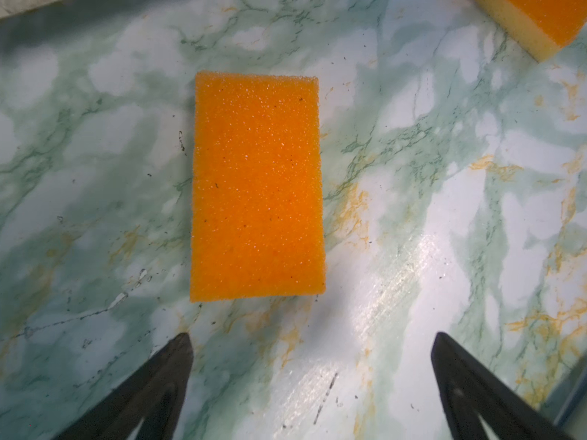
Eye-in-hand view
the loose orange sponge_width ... 2.7 inches
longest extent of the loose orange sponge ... 4.5 inches
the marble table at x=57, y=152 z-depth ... 5.5 inches
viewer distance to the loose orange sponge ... 5.2 inches
